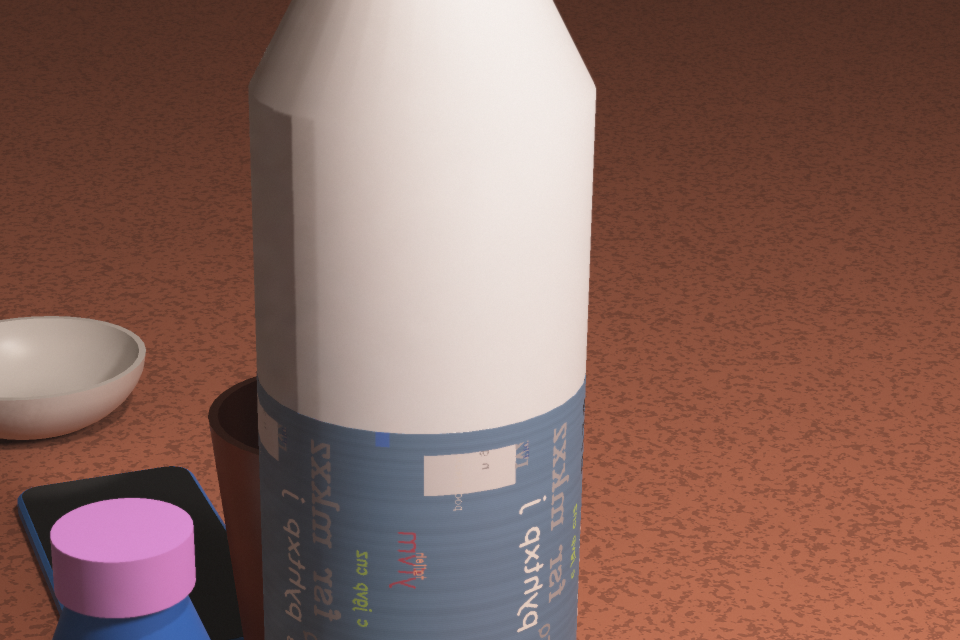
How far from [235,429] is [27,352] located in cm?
30.6

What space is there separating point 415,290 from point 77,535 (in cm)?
10.2

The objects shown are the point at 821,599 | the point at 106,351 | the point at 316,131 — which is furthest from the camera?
the point at 106,351

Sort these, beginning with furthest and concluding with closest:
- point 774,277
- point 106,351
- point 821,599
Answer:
point 774,277, point 106,351, point 821,599

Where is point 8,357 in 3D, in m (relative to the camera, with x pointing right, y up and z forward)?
(-0.221, -0.018, 0.878)

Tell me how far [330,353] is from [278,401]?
1.06 inches

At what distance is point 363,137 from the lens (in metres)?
0.437

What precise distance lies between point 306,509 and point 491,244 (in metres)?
0.088

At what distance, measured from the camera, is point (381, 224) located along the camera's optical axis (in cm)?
44.4

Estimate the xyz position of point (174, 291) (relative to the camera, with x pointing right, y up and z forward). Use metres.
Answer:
(-0.165, 0.015, 1.011)

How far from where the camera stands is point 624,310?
99.4 cm

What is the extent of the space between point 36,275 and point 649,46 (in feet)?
2.375

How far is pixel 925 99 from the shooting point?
56.74 inches

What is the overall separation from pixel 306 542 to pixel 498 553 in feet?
0.164

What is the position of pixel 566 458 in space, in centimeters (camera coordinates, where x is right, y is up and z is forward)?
(2.3, -3.6, 48.9)

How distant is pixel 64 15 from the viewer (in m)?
1.693

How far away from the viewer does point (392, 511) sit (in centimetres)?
47.0

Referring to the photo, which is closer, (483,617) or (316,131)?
(316,131)

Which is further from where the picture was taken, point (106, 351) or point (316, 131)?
point (106, 351)

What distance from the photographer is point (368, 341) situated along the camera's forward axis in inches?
17.91

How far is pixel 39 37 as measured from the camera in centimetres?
160.5

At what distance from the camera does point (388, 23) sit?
1.438 ft

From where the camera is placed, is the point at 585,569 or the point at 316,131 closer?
the point at 316,131
